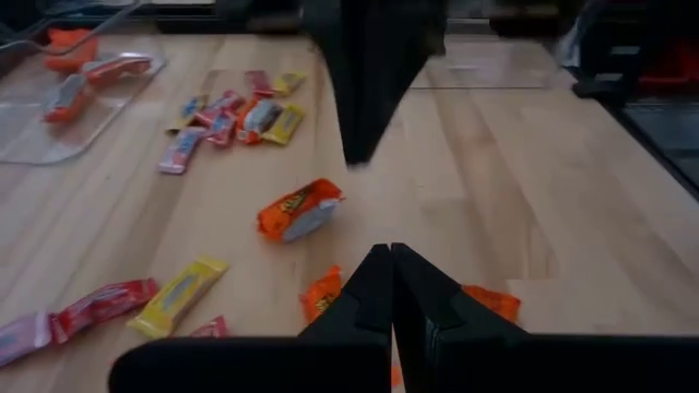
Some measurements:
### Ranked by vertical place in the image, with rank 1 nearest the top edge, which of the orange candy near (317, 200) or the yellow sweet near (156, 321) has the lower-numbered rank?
the orange candy

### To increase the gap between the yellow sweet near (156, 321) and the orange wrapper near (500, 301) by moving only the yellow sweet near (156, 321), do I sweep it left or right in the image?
left

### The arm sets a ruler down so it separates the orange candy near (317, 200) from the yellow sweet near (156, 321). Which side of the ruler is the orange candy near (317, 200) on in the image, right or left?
right

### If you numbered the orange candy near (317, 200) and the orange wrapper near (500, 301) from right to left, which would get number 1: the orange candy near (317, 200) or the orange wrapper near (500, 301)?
the orange wrapper

